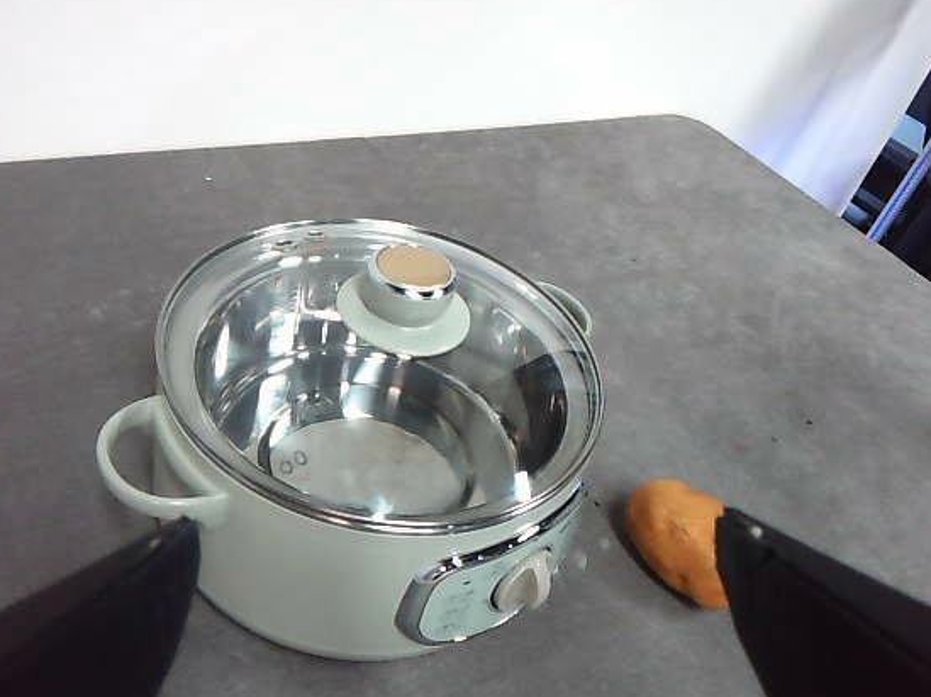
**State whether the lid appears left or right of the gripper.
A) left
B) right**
A) left

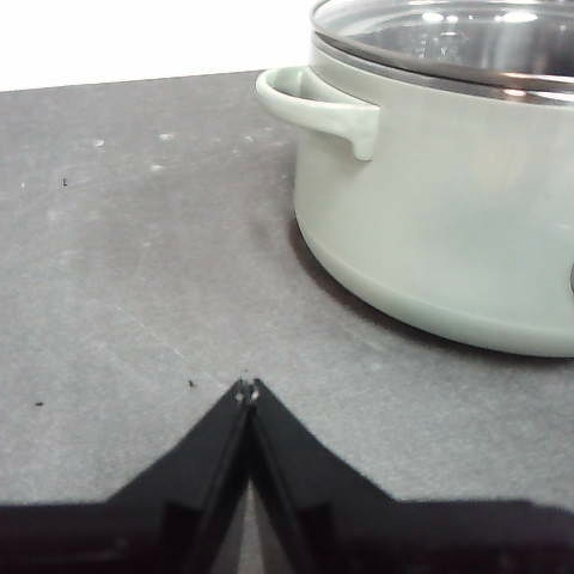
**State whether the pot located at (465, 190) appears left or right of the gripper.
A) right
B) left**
A) right

